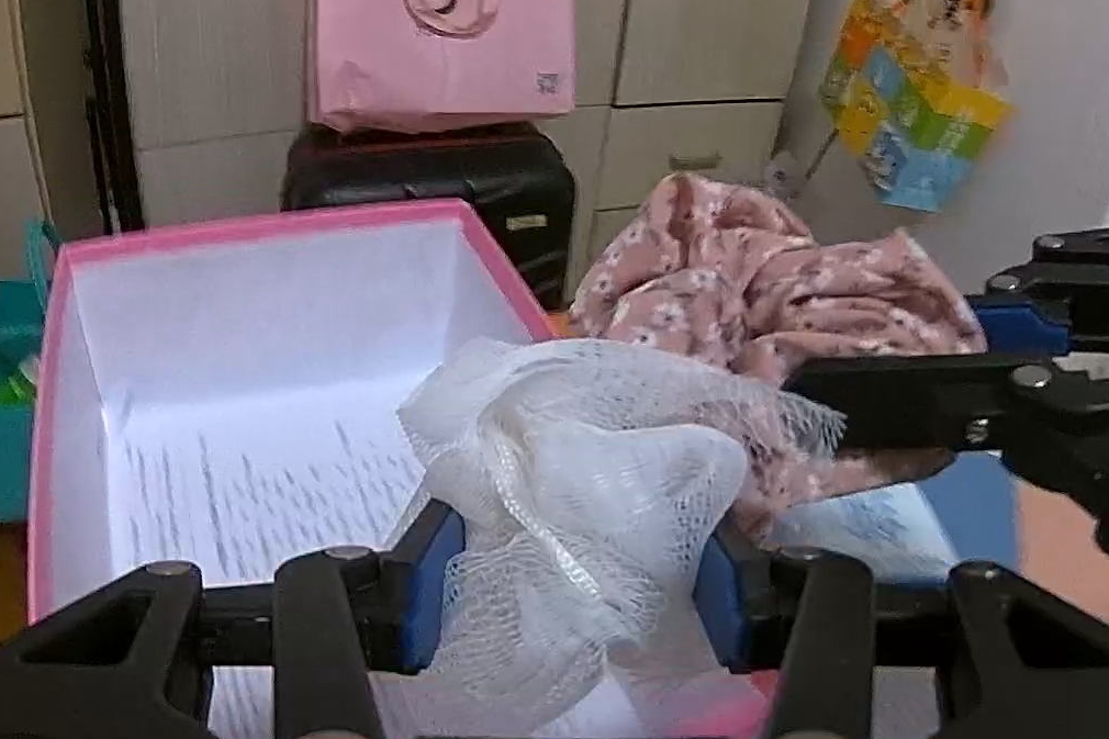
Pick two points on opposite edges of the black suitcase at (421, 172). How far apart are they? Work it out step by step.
Physical size ~ 37.6 cm
Endpoints: (304, 128), (571, 228)
Size in pixels = sqrt((571 - 304)**2 + (228 - 128)**2) = 285 px
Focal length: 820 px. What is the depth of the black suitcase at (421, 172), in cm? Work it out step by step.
Distance = focal length * physical size / size in pixels = 820 * 37.6 / 285 = 108.2 cm
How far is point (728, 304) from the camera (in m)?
0.177
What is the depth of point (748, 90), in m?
1.324
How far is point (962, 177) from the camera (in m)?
1.004
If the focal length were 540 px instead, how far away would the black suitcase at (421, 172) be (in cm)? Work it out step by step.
Distance = focal length * physical size / size in pixels = 540 * 37.6 / 285 = 71.2 cm
